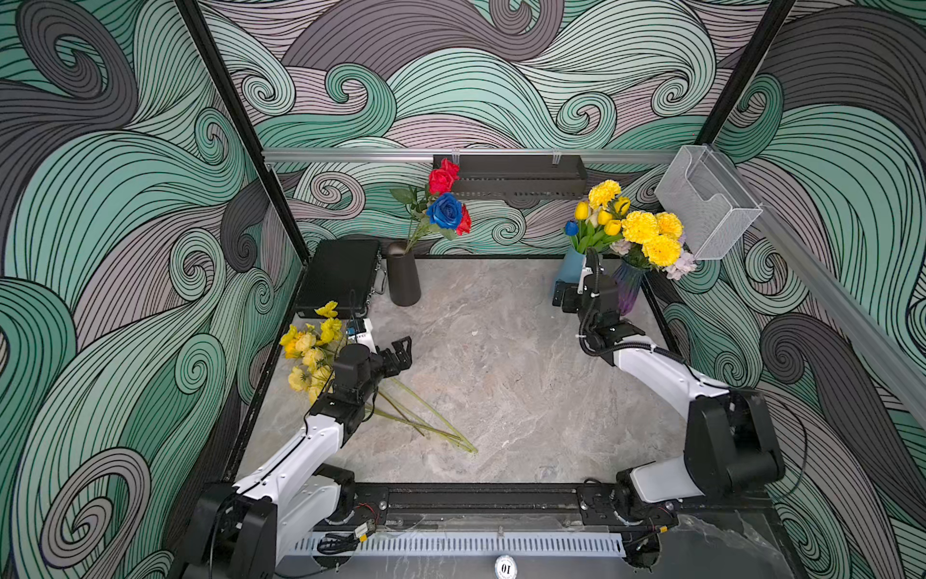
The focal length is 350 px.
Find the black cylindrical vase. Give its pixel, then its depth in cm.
(401, 264), 98.9 cm
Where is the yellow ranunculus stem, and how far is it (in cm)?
(330, 328), 96.9 cm
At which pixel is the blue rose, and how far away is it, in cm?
(446, 212), 70.5 cm
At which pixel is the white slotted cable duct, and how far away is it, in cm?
(607, 544), 71.1 cm
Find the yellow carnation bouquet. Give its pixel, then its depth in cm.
(650, 241), 77.5 cm
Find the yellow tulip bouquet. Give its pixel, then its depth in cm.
(596, 225), 89.2 cm
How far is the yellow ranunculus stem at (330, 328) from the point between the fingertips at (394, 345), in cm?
22.5
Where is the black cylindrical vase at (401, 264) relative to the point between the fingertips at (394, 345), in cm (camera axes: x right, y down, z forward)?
-0.1, -20.8, 12.4
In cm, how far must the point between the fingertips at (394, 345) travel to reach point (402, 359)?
10.0
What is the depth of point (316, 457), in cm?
54.3
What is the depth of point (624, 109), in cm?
89.7
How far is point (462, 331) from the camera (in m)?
1.043
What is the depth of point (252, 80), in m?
0.844
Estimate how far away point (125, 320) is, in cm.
59.9
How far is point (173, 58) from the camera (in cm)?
70.1
